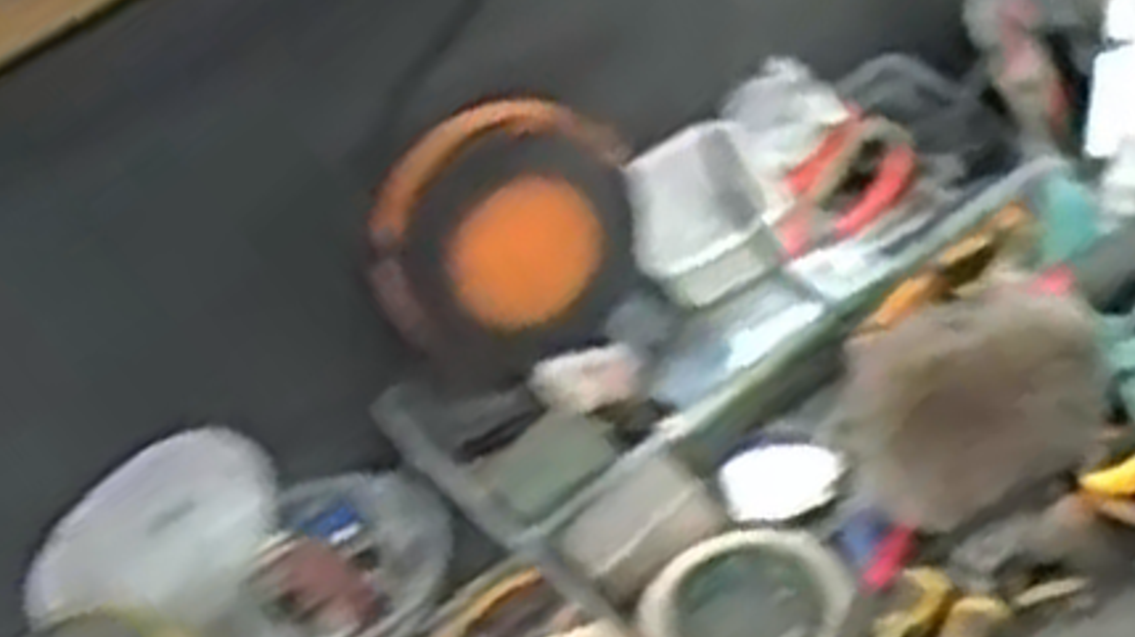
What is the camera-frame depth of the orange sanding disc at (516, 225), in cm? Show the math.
Opposite edges: (497, 98), (497, 387)
Physical size across the view: about 13.4 cm
Apparent size = 387 - 98 = 289 px
Focal length: about 2080 px
Distance from the camera = focal length * physical size / apparent size = 2080 * 13.4 / 289 = 96.4 cm
